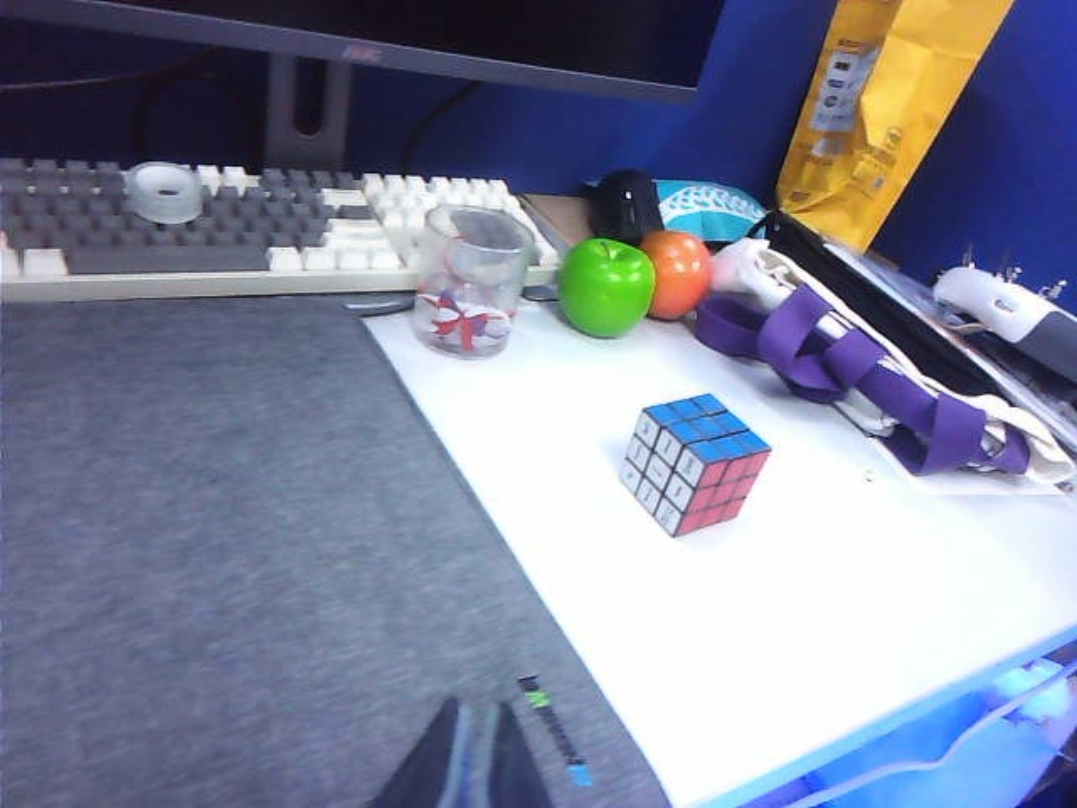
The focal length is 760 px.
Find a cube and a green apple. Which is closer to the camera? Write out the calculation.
Cube: at (694, 458), depth ≈ 42.9 cm
Green apple: at (608, 276), depth ≈ 60.7 cm
Comparison: 42.9 < 60.7
Closer: cube
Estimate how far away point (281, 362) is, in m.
0.466
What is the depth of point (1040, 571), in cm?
51.5
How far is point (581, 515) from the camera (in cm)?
44.9
